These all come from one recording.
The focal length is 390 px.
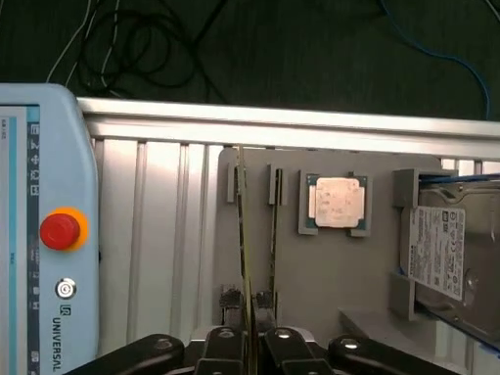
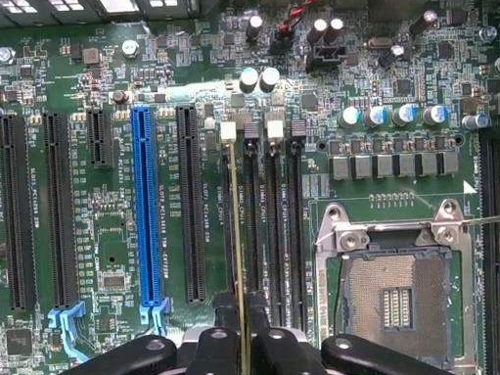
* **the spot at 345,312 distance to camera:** 19 cm
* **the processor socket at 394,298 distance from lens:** 19 cm
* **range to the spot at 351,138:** 19 cm
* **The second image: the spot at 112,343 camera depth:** 18 cm
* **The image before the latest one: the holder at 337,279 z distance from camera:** 36 cm
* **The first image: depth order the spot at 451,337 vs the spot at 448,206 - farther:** The spot at 451,337
